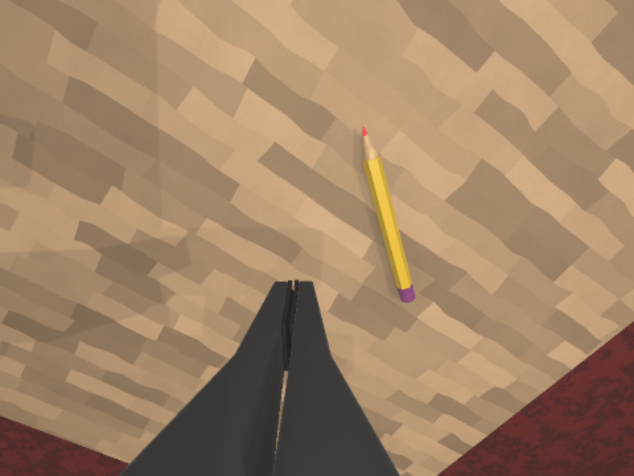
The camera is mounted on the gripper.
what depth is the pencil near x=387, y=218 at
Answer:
188 millimeters.
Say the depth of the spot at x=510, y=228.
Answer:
200 millimeters.
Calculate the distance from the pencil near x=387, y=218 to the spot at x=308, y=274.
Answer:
57 millimeters.
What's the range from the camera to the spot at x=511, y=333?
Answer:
232 millimeters.
